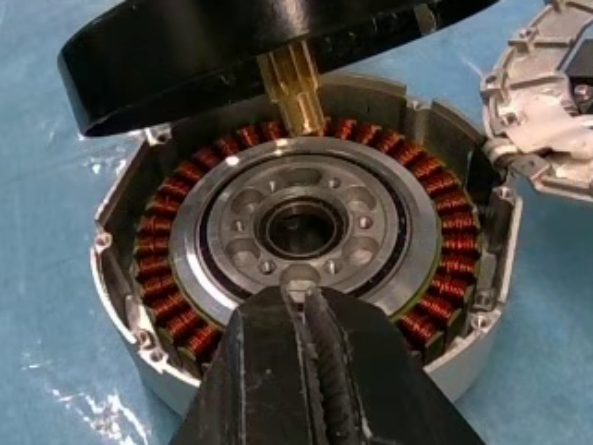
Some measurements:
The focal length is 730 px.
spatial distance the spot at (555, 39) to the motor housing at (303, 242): 8 centimeters.
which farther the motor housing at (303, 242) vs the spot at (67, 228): The spot at (67, 228).
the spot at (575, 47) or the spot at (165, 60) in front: The spot at (165, 60).
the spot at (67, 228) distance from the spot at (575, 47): 14 centimeters.
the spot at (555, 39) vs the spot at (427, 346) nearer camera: The spot at (427, 346).
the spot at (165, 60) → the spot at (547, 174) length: 8 centimeters.
